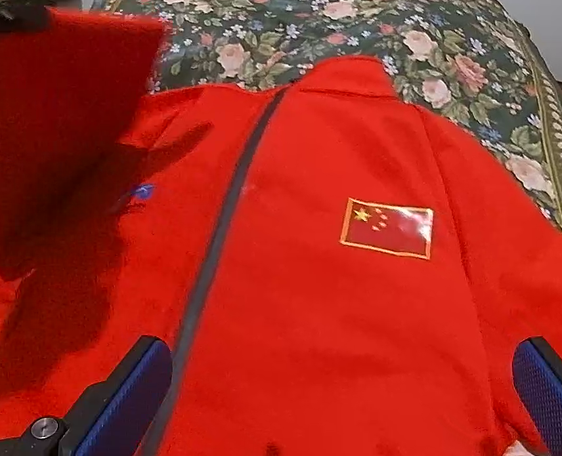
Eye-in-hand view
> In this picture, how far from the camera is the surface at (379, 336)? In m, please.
Approximately 0.212 m.
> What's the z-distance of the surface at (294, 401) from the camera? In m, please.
Approximately 0.195 m.
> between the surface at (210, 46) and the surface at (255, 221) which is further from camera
The surface at (210, 46).
